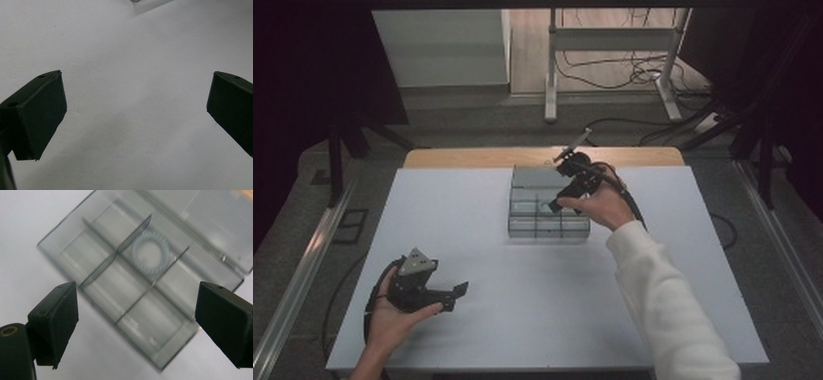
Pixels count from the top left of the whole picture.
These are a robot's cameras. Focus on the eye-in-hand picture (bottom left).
is the box located at x=103, y=275 further away than 10 inches from cam
=> no
Distance between the box located at x=103, y=275 and pixel x=137, y=351 please
Tell me briefly.
=> Estimated: 4.0 inches.
Please tell me the depth of pixel x=233, y=229 as seen from the camera. Tell me briefly.
=> Approximately 8.9 inches.
From the camera's viewpoint, is pixel x=221, y=322 closer in than pixel x=100, y=311?
=> yes
How far does the camera sit from pixel x=185, y=352? Tell me briefly.
=> 8.0 inches from the camera.
Find the distance between pixel x=165, y=291 and the camera. Tell me briefly.
=> Approximately 8.5 inches.
What depth would a depth sensor at the camera report for pixel x=137, y=351? Tell me briefly.
=> It's roughly 8.1 inches from the lens.
